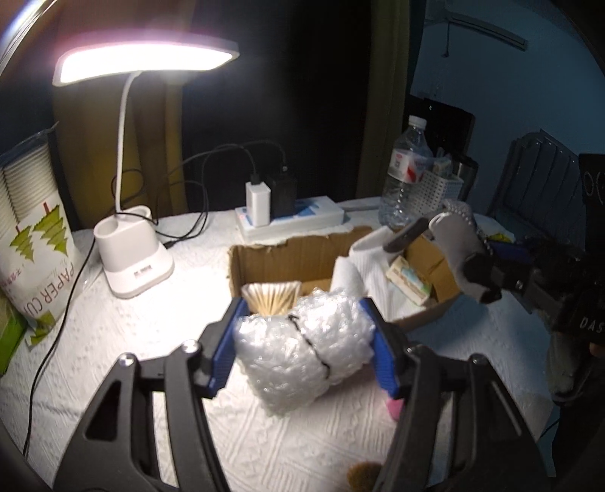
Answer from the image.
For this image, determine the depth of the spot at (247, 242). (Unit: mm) The spot at (247, 242) lies at roughly 356 millimeters from the camera.
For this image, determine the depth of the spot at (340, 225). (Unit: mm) The spot at (340, 225) lies at roughly 430 millimeters from the camera.
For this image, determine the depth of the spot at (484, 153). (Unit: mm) The spot at (484, 153) lies at roughly 1409 millimeters from the camera.
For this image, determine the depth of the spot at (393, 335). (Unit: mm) The spot at (393, 335) lies at roughly 84 millimeters from the camera.
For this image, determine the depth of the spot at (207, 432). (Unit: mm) The spot at (207, 432) lies at roughly 44 millimeters from the camera.
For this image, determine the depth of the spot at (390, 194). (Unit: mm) The spot at (390, 194) lies at roughly 408 millimeters from the camera.
